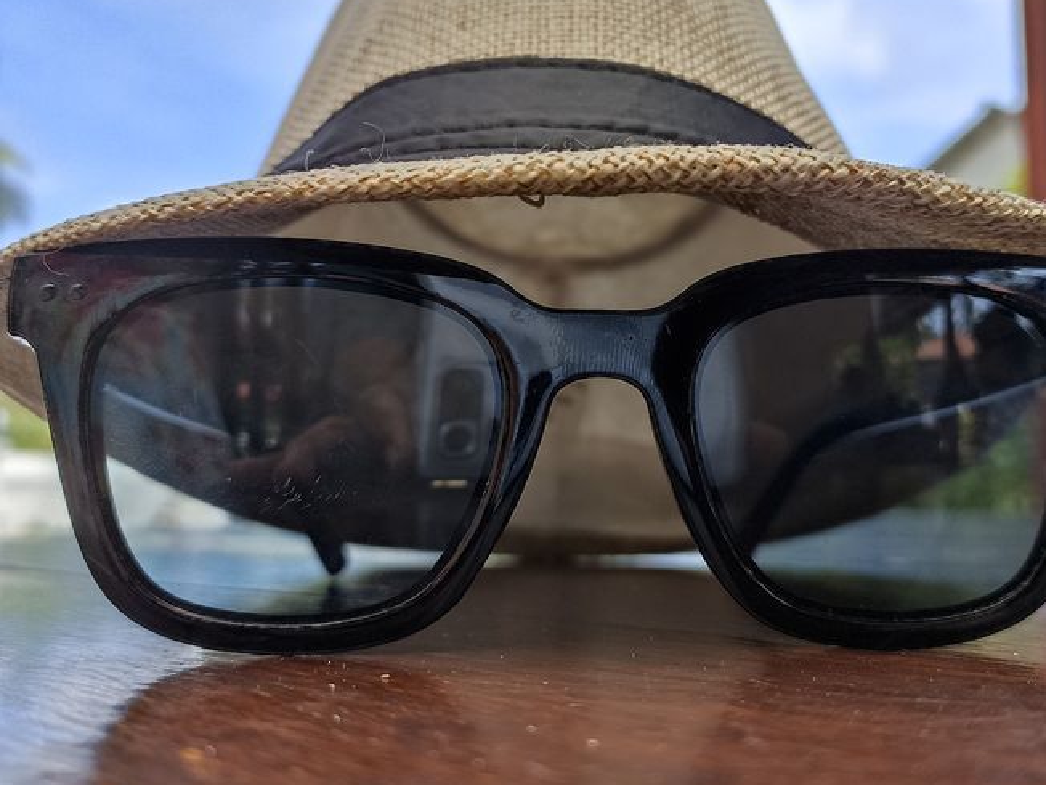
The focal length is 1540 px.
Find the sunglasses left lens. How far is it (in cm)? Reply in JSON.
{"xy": [294, 443], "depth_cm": 20.1}
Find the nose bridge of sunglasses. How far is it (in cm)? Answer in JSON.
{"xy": [600, 345], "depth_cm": 19.3}
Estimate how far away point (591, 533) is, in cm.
24.8
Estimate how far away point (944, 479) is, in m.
0.215
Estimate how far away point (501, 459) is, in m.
0.193
